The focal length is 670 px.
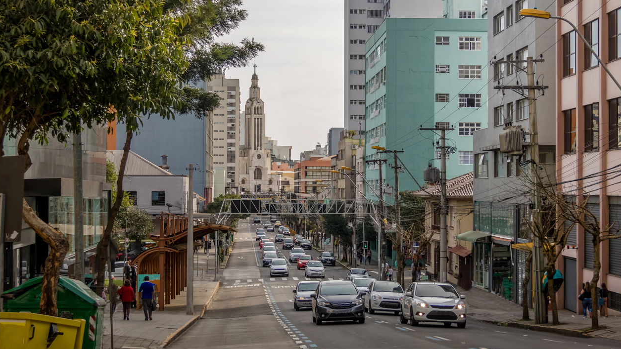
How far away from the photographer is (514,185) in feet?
113

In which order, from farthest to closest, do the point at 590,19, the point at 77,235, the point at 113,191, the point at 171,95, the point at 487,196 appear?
the point at 113,191, the point at 487,196, the point at 590,19, the point at 77,235, the point at 171,95

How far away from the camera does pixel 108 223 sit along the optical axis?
16.8m

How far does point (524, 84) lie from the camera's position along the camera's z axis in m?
34.3

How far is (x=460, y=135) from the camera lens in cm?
6594

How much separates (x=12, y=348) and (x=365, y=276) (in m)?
39.3

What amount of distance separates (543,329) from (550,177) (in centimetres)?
1025

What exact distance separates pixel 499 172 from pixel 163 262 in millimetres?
19258

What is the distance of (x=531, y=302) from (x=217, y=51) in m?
20.3

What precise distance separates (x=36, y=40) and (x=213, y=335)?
40.2 feet

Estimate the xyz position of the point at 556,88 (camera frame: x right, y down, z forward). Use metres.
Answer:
(10.78, -3.76, 29.31)

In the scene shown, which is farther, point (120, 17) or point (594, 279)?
point (594, 279)

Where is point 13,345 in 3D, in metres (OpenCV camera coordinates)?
(-4.01, 2.31, 9.03)

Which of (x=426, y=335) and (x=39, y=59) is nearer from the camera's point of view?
(x=39, y=59)

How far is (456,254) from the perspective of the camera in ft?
153

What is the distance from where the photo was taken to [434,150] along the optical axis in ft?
226

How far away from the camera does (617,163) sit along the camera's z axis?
24050mm

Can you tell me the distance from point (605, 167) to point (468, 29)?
4536 cm

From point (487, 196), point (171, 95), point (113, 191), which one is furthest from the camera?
point (113, 191)

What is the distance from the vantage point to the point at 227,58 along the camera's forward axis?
2076 cm

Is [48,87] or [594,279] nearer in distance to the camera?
[48,87]

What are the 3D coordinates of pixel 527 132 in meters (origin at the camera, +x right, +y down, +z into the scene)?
(10.11, -1.95, 31.17)

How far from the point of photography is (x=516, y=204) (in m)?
33.6
